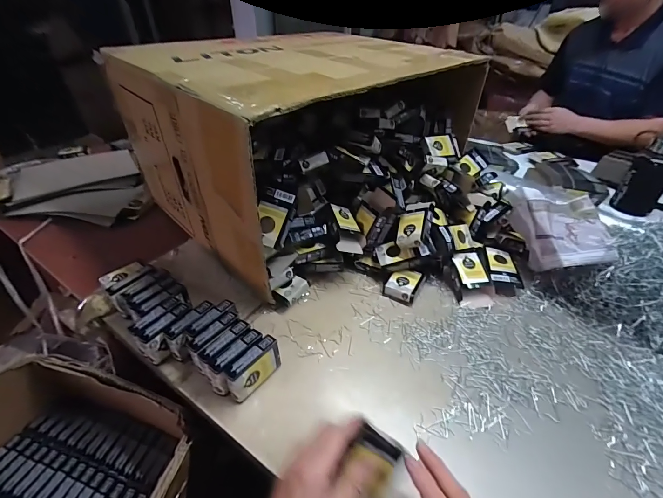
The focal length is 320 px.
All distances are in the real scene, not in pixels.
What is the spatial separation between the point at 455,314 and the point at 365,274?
0.552 ft

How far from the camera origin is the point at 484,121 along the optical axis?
2013 mm

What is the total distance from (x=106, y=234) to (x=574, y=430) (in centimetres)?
89.1

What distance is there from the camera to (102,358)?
75.5cm

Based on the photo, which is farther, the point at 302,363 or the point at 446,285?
the point at 446,285

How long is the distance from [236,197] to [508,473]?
455mm

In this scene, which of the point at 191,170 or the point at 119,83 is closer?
the point at 191,170

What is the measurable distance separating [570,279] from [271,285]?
20.02 inches

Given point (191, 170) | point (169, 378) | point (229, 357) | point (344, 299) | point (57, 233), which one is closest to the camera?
point (229, 357)

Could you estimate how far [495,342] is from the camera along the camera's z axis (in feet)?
1.60

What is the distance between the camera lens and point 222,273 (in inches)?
24.28

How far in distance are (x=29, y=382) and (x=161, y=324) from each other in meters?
0.32

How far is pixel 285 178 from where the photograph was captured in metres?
0.52

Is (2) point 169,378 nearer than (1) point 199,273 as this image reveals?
Yes

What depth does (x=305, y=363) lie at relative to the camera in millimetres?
457

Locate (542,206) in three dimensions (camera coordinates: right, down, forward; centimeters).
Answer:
(36.7, -7.4, 56.0)

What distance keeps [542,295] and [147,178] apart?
2.726 feet

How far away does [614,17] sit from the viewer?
99.8cm

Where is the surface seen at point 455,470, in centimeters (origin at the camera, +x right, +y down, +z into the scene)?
(13.7, 24.4, 35.6)

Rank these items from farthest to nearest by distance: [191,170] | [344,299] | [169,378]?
[344,299]
[191,170]
[169,378]

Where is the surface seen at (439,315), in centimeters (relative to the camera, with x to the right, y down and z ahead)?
(17.7, 10.9, 52.7)

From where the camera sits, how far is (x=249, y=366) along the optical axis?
0.40 meters

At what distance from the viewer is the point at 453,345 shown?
483 millimetres
